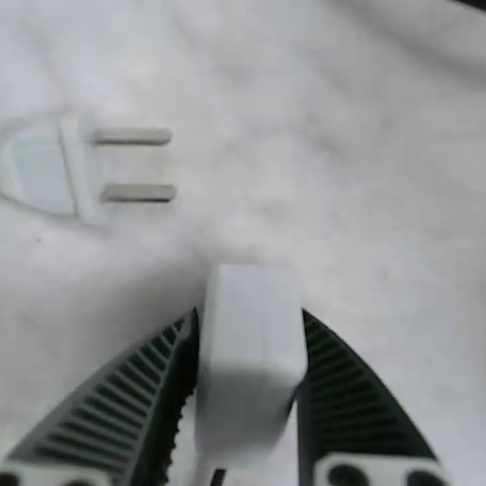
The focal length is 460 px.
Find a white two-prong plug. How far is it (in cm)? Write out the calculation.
Position in the image: (42, 166)
Endpoints: (37, 209), (51, 118)
Size in the image = √((51 − 37)² + (209 − 118)²) = 92 px
True size ≈ 1.9 cm
Distance = focal length × true size ÷ size in the image = 460 × 1.9 ÷ 92 = 9.5 cm
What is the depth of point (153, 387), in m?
0.096
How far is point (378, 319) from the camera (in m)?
0.128
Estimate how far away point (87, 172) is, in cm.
9.5
